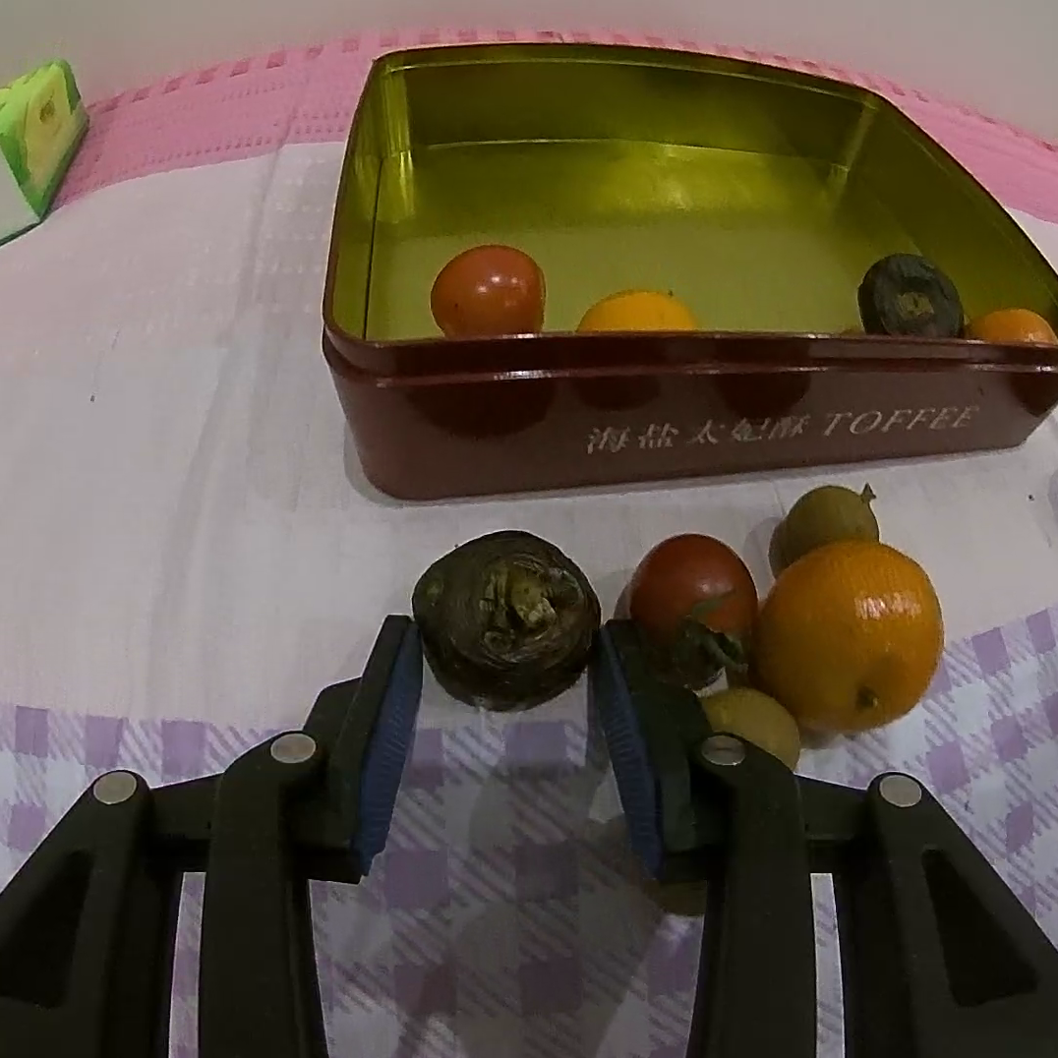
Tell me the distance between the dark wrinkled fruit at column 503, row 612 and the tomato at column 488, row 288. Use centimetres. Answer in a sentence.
In the real scene, the dark wrinkled fruit at column 503, row 612 and the tomato at column 488, row 288 are separated by 8.4cm, point to point.

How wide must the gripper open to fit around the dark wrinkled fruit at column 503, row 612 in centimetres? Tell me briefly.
The dark wrinkled fruit at column 503, row 612 measures 3.4cm across.

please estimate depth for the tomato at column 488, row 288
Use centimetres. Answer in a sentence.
The range from the camera to the tomato at column 488, row 288 is 14.9cm.

